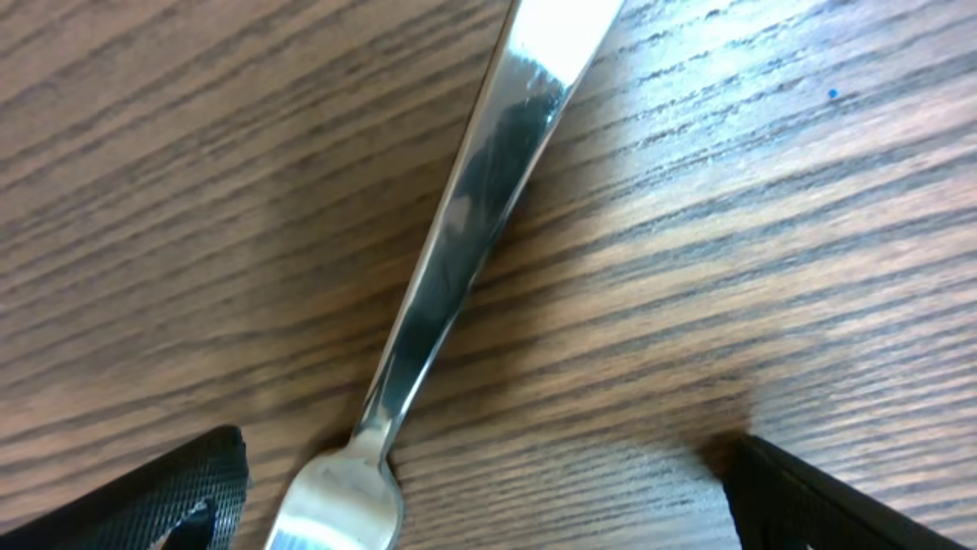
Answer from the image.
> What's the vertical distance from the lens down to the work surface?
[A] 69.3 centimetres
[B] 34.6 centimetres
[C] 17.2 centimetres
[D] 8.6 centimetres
[D] 8.6 centimetres
